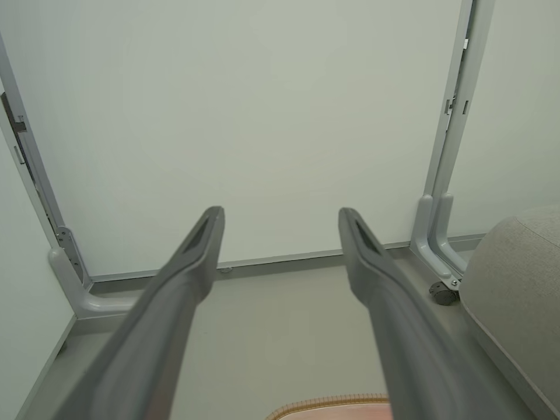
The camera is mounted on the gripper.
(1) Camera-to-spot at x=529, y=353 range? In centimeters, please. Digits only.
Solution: 46.4
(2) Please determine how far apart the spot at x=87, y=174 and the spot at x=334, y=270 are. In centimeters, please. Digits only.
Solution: 70.5
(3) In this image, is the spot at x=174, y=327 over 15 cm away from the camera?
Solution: no
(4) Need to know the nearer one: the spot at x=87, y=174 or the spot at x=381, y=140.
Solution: spot at x=87, y=174
